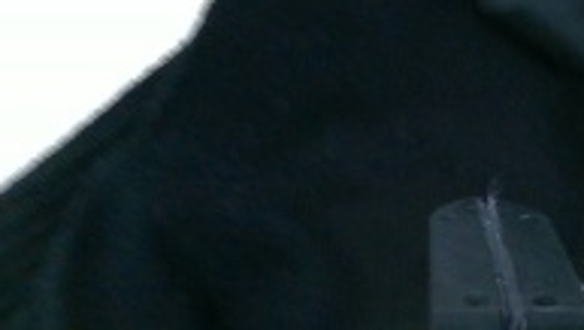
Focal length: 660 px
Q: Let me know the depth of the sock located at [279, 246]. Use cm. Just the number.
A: 11
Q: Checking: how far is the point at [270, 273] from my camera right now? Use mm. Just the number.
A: 105
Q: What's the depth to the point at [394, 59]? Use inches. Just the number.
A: 4
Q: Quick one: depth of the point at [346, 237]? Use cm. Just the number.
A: 11
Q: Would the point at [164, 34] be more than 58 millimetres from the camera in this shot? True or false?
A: True
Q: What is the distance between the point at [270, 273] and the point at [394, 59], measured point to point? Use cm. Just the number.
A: 4
